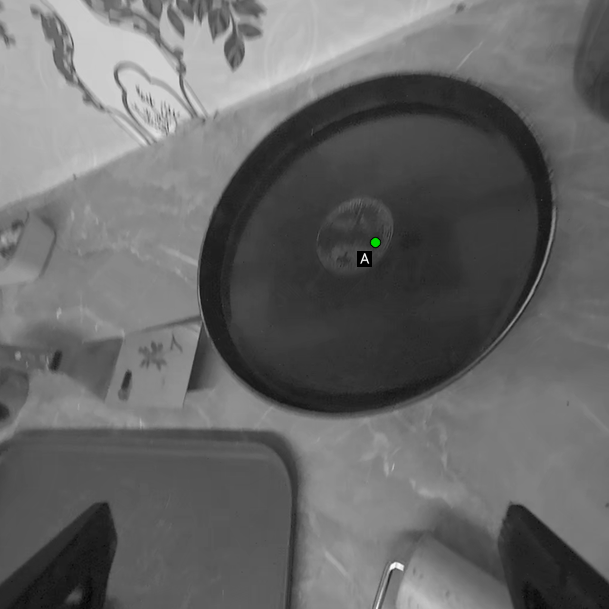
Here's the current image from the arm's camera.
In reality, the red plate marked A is 296 mm wide.
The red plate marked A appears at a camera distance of 346 mm.
